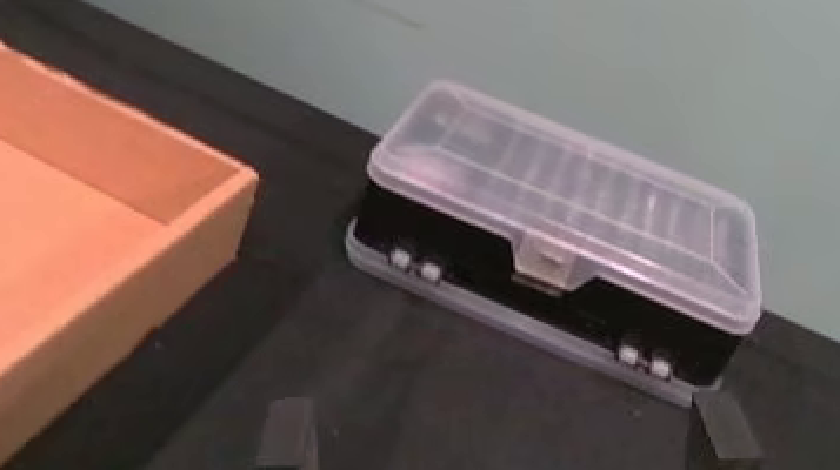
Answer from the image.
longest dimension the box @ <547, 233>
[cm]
Probably 15.2 cm.

